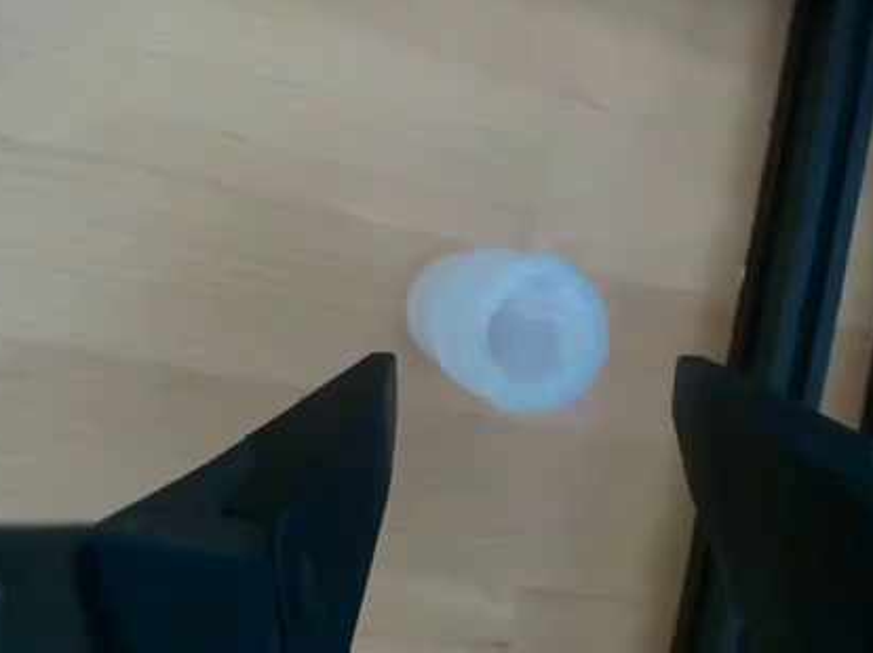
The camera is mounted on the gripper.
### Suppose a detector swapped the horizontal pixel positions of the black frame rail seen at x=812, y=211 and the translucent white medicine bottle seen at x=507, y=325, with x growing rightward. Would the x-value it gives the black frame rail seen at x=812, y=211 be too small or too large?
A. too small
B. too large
A

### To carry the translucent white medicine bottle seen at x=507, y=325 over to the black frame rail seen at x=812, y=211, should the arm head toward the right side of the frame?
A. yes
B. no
A

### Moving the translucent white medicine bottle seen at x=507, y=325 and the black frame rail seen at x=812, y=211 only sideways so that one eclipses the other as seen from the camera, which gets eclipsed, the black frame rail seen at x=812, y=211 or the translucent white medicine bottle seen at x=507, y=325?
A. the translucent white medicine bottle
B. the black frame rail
B

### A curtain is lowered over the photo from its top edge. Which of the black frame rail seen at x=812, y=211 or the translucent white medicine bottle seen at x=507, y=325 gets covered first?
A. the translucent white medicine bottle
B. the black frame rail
B

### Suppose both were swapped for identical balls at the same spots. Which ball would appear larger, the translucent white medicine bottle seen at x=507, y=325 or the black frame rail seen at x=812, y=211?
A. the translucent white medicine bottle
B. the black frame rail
A

